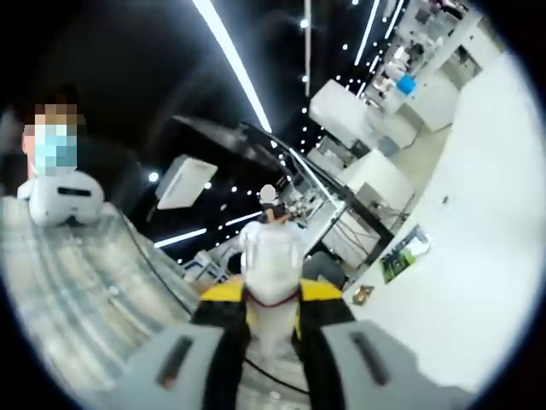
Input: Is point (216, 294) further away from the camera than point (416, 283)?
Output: no
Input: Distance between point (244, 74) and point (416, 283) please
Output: 2435 millimetres
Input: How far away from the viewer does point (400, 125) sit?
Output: 2498 millimetres
